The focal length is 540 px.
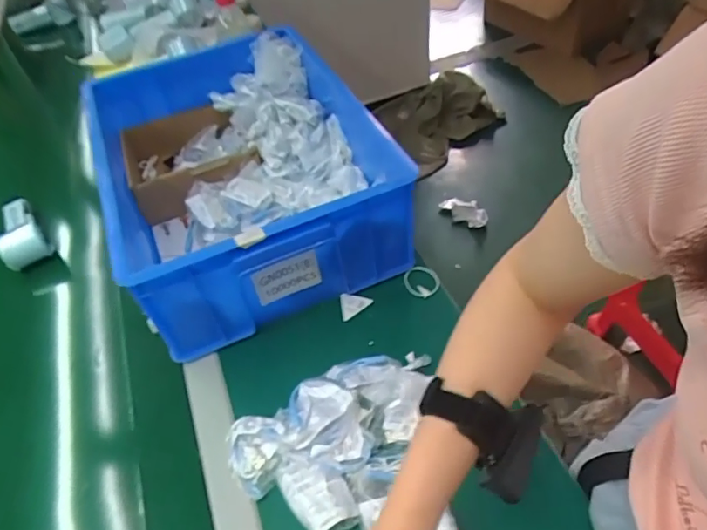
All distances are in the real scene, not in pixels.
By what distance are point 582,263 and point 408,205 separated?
28.4 centimetres

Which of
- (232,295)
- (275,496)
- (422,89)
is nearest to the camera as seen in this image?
(275,496)

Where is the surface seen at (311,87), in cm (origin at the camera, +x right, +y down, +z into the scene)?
(-6.3, -26.8, 81.5)

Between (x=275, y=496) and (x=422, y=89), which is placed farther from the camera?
(x=422, y=89)

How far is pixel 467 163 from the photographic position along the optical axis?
7.019 feet

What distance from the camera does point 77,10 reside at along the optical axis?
124.5cm

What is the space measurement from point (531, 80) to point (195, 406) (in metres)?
2.332

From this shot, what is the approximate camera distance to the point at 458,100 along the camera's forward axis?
2.240 meters

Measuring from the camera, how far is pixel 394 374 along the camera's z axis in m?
0.599

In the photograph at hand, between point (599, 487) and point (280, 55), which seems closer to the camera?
point (599, 487)

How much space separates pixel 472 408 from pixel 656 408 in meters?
0.186

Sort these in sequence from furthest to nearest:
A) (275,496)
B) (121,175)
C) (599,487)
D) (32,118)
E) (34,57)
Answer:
(32,118)
(34,57)
(121,175)
(275,496)
(599,487)

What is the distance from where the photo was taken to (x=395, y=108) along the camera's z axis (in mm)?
2235

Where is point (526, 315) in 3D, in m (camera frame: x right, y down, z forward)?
(0.125, 0.037, 0.389)

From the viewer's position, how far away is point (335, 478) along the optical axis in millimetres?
530

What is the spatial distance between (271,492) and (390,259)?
306mm

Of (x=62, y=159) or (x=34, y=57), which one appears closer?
(x=34, y=57)

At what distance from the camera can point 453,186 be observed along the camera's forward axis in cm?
210.4

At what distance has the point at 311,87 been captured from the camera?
815 millimetres

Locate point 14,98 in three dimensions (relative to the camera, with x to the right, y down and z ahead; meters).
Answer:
(-0.954, -0.470, 1.518)

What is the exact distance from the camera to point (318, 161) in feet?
2.595

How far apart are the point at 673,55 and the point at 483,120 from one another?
1970 millimetres

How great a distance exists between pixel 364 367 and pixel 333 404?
0.063 m
